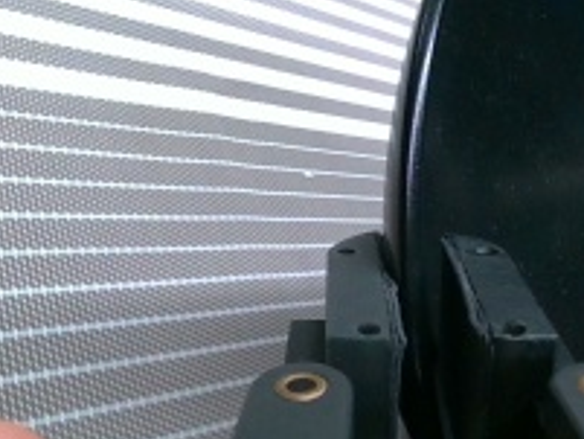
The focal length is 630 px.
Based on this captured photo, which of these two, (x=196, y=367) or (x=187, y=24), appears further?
(x=187, y=24)

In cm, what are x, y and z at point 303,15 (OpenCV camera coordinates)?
(0.8, -11.2, 35.6)

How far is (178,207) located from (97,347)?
0.208ft

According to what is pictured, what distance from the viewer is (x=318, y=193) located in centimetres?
28.8

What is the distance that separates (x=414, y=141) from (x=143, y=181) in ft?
0.511

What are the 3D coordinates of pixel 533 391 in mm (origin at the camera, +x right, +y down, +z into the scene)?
(29, 21, 73)

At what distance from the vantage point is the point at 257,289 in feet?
0.786

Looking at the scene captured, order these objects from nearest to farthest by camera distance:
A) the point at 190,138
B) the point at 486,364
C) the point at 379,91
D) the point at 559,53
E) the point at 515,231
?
the point at 486,364
the point at 515,231
the point at 559,53
the point at 190,138
the point at 379,91

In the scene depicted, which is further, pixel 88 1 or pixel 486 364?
pixel 88 1

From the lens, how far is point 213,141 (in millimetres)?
266

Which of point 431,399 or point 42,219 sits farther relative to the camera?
point 42,219

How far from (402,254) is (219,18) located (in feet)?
0.798

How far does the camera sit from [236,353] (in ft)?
0.722

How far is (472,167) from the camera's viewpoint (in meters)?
0.153

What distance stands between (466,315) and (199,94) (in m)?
0.211

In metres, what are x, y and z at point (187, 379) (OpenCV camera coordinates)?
(-0.033, 0.052, 0.205)

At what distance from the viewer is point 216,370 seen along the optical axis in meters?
0.213

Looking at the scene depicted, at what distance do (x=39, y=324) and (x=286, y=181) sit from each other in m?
0.124

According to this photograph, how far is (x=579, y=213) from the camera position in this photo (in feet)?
0.579

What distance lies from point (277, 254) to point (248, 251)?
0.53 inches

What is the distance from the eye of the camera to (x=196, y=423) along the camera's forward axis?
19.9 centimetres

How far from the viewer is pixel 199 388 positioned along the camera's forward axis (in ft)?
0.675

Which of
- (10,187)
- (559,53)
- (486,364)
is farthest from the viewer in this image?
(10,187)
